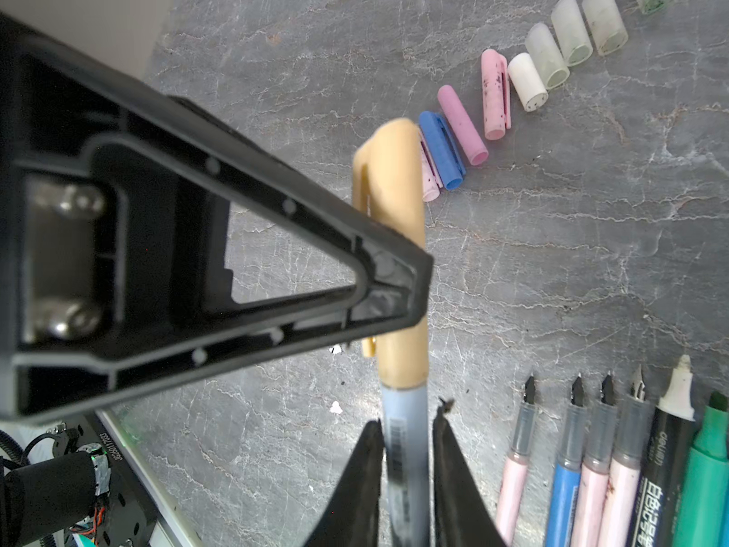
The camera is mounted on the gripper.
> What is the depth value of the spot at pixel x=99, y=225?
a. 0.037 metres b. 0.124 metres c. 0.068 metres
c.
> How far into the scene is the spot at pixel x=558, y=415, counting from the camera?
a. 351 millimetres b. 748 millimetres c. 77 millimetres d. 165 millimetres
d.
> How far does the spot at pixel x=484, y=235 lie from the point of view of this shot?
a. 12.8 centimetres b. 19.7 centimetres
b.
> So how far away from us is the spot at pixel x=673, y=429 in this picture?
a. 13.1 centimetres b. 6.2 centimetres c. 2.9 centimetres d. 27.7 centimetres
a.
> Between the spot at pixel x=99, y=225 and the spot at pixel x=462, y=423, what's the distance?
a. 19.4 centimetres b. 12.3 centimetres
a.
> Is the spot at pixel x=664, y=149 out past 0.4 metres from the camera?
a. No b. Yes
a.
